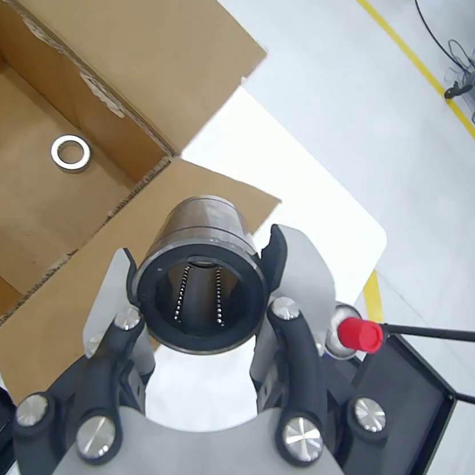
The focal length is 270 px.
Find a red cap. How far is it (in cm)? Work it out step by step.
Location: (362, 335)
Endpoints: (338, 330), (383, 339)
Span in the image = √((383 - 338)² + (339 - 330)²) = 46 px
Actual span ≈ 4.4 cm
Distance = focal length × actual span / span in the image = 270 × 4.4 / 46 = 25.8 cm
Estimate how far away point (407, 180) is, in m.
1.507
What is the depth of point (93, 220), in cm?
38.4
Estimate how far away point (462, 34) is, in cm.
193.9
